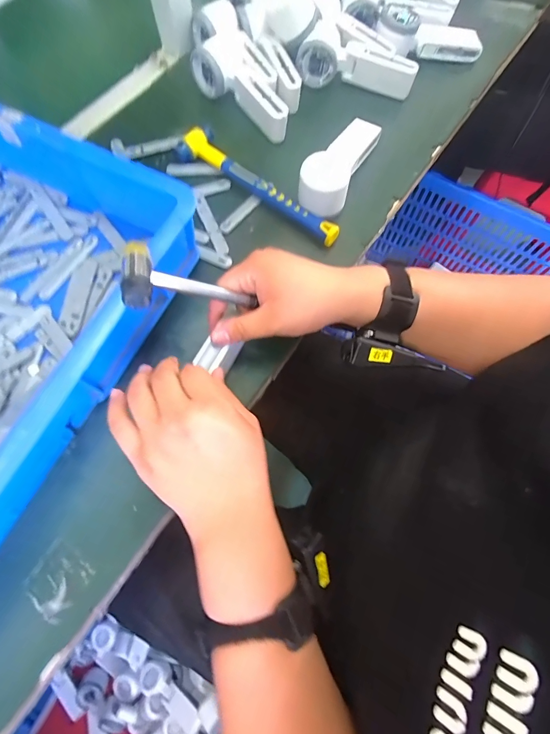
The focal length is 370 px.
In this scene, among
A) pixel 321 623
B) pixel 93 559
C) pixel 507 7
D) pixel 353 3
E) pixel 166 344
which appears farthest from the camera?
pixel 507 7

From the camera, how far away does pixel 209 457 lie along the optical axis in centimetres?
26.0

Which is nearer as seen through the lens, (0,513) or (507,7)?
(0,513)

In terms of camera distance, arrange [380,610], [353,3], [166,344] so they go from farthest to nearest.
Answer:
1. [353,3]
2. [166,344]
3. [380,610]

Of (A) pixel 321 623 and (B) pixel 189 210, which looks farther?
(B) pixel 189 210

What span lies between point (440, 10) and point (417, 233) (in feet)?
1.973

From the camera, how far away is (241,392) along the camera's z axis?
1.273 ft

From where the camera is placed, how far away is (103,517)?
34.4 cm

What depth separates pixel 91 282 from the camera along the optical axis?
1.374ft

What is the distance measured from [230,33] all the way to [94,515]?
2.087 feet

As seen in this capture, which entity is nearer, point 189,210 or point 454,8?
point 189,210

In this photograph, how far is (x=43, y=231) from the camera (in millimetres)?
435

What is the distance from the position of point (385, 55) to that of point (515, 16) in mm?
307

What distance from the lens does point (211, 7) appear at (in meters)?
0.503

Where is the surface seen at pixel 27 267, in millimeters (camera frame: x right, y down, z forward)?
(-286, -115, 423)

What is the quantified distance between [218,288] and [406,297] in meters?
0.173

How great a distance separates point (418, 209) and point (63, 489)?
1.071 meters

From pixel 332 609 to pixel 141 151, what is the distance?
0.568m

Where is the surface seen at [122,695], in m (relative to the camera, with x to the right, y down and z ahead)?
(-0.331, 0.711, 0.792)

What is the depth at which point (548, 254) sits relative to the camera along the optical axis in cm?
92.1

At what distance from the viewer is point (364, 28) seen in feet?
1.717

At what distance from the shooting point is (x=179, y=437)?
257 mm

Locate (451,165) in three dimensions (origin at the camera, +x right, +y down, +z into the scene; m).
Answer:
(0.426, -0.486, 0.883)
